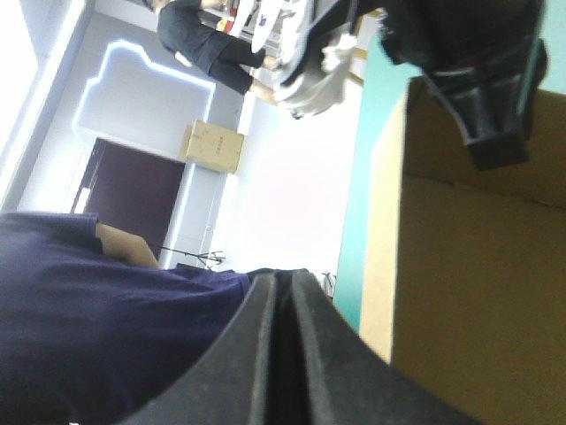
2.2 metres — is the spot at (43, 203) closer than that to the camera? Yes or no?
No.
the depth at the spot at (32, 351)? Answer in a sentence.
It's roughly 0.82 metres from the lens.
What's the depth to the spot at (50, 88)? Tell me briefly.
Roughly 4.91 metres.
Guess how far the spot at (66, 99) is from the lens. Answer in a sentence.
I'd say 5.04 metres.
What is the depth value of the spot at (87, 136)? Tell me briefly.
Estimated at 5.04 metres.
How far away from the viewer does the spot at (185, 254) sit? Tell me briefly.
About 5.13 metres.
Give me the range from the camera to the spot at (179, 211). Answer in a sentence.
It's 5.22 metres away.
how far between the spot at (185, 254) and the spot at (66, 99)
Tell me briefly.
2.23 metres
